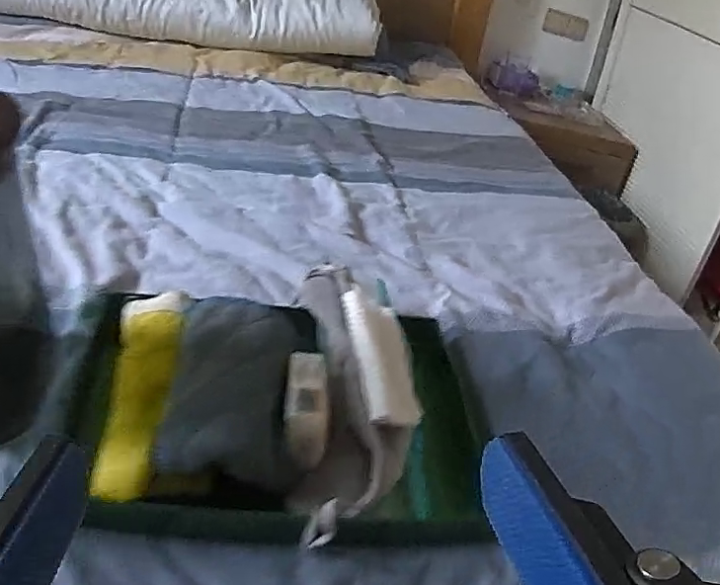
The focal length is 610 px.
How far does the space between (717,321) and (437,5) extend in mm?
1243

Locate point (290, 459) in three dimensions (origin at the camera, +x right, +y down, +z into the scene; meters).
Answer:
(-0.045, 0.112, 0.399)

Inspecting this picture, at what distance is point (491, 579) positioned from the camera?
0.386 metres

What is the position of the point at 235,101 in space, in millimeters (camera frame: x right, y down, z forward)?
(-221, -348, 1064)

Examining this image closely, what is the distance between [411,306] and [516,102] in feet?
4.397

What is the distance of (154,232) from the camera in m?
0.642

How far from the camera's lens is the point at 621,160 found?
1754mm

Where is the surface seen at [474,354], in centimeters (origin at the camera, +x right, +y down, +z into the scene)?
(10.9, 5.8, 57.4)

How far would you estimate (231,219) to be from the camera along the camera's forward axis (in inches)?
27.02

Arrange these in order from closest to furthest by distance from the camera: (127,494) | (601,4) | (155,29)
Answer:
(127,494), (155,29), (601,4)

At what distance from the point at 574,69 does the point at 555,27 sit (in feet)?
0.568

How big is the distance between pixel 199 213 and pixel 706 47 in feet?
4.990

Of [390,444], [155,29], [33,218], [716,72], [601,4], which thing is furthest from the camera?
[601,4]

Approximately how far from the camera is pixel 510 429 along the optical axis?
1.662 feet

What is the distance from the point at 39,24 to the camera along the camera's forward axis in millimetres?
1193

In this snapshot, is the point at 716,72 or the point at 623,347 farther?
the point at 716,72

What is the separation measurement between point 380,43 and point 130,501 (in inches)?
51.88

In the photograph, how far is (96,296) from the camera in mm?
527

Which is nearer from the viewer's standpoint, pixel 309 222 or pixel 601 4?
pixel 309 222

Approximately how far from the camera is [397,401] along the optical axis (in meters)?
0.426

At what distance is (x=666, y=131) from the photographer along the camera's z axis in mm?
1635

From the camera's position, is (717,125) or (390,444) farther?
(717,125)

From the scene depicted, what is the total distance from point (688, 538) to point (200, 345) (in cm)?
43.5
